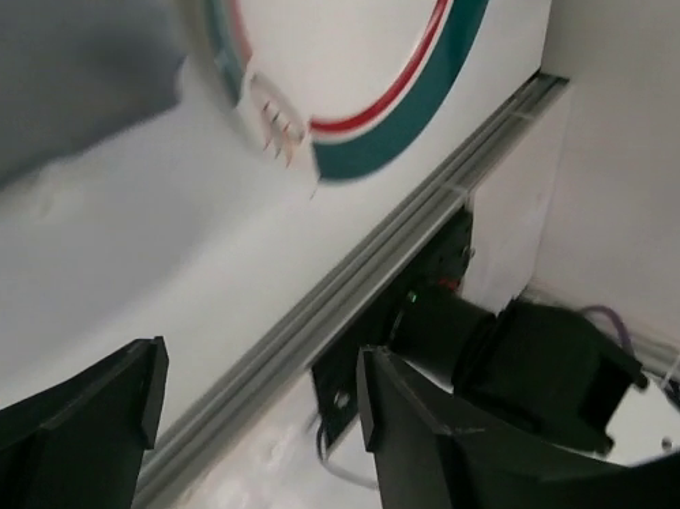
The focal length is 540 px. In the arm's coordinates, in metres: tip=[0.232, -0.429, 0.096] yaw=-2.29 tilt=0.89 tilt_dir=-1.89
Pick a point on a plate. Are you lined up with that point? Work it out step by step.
Plate: at (389, 59)
Going straight down, the gripper lands at: (97, 260)
Error right in the image ~ 0.176 m
Error up in the image ~ 0.048 m
Image right, in the arm's axes = (cos(yaw), sin(yaw)) = (cos(-2.29), sin(-2.29)) = (-0.659, -0.752)
Image up, in the arm's axes = (-sin(yaw), cos(yaw)) = (0.752, -0.659)
Move = error right * image right + error up * image up = 0.176 * (-0.659, -0.752) + 0.048 * (0.752, -0.659) = (-0.080, -0.164) m
New position = tip + move = (0.232, -0.429) + (-0.080, -0.164) = (0.152, -0.593) m
Length of the move = sqrt((-0.080)**2 + (-0.164)**2) = 0.182 m
Lined up (within 0.02 m)? 0.182 >= 0.02, so no
